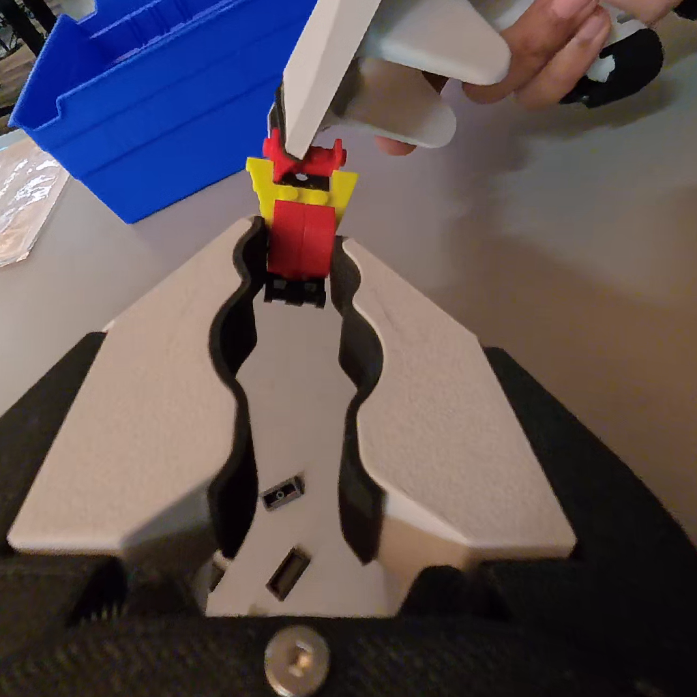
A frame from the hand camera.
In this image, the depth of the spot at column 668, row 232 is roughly 0.23 metres.
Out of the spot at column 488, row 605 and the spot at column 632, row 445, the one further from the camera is the spot at column 632, row 445.
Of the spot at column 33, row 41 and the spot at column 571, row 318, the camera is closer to the spot at column 571, row 318.
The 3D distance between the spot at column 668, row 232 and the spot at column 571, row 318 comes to 0.06 metres.
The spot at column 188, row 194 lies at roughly 0.38 metres from the camera.
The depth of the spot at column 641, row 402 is 0.20 metres.
